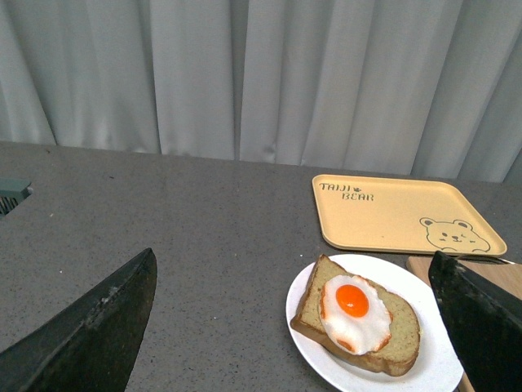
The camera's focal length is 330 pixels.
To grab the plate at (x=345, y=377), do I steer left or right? right
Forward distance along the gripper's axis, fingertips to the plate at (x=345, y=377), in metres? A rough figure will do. 0.12
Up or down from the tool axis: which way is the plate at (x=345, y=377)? down
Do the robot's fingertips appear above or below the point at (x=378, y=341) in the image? above
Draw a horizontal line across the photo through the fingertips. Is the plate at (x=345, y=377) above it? no
